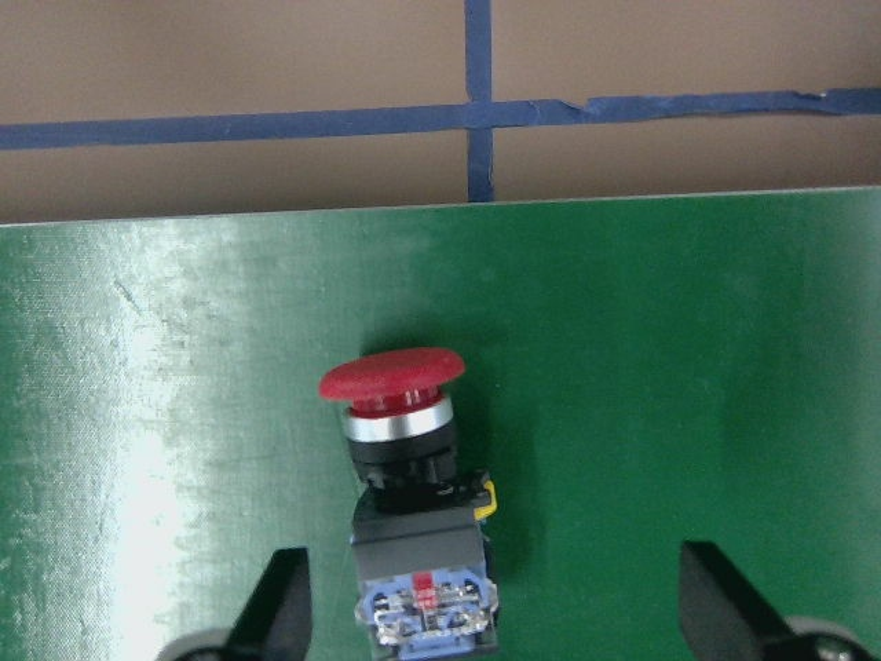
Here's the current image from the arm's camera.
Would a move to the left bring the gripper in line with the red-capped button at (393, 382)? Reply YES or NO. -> YES
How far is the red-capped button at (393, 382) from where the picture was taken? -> about 165 mm
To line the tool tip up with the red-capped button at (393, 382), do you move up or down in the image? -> up
